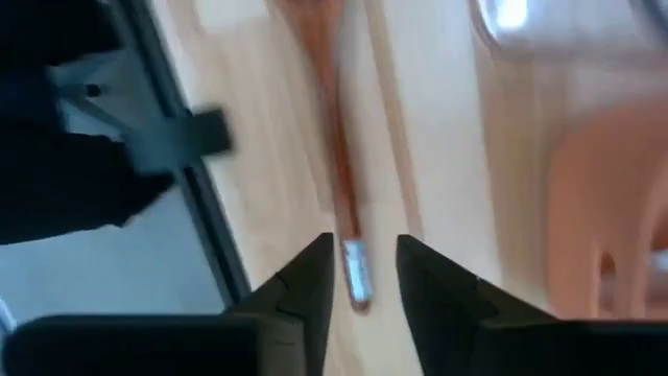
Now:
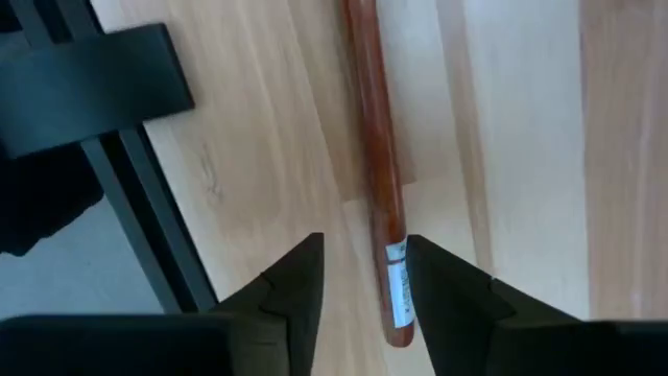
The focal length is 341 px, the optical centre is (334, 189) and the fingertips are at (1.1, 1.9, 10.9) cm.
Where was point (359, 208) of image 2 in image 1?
[331, 214]
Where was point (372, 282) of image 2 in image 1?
[341, 267]
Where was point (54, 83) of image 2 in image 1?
[163, 138]
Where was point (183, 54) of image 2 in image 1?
[229, 124]
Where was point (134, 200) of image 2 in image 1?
[200, 208]
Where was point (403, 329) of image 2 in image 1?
[363, 302]
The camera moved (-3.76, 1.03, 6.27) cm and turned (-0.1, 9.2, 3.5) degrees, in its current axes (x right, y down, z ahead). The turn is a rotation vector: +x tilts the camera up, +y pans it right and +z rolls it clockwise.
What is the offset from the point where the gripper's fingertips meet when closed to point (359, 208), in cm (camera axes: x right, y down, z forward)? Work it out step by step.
Same point in image 1: (331, 214)
Lens distortion: small
Corrected for the turn = (331, 214) rotated by (0.1, -9.2, -3.5) degrees = (277, 216)
Parallax in x = 277 - 359 = -82 px
Pixels from centre = 277 - 334 = -57 px
Depth = (focal length * move right - pixels from centre * move ahead) / parallax = (341 * (-3.76) - (-57) * 6.27) / (-82) = (-1282.16 - (-357.39)) / (-82) = -924.77 / (-82) = 11.3 cm
Right of the camera = (x - centre x) * depth / focal length = (359 - 334) * 11.3 / 341 = 0.8 cm
Down from the camera = (y - centre y) * depth / focal length = (208 - 189) * 11.3 / 341 = 0.6 cm
From the fingertips = (right, down, depth) - fingertips = (0.8, 0.6, 11.3) - (1.1, 1.9, 10.9) = (-0.3, -1.3, 0.4) cm
Would the fingertips close on that exact spot? maybe
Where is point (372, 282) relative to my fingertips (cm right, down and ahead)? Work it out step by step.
Same point in image 1: (341, 267)
Lens distortion: small
Corrected for the turn = (341, 267) rotated by (0.1, -9.2, -3.5) degrees = (291, 268)
Parallax in x = 291 - 372 = -81 px
Pixels from centre = 291 - 334 = -43 px
Depth = (focal length * move right - pixels from centre * move ahead) / parallax = (341 * (-3.76) - (-43) * 6.27) / (-81) = (-1282.16 - (-269.61)) / (-81) = -1012.55 / (-81) = 12.5 cm
Right of the camera = (x - centre x) * depth / focal length = (372 - 334) * 12.5 / 341 = 1.4 cm
Down from the camera = (y - centre y) * depth / focal length = (282 - 189) * 12.5 / 341 = 3.4 cm
From the fingertips = (right, down, depth) - fingertips = (1.4, 3.4, 12.5) - (1.1, 1.9, 10.9) = (0.3, 1.5, 1.6) cm
Would the fingertips close on that exact spot? no
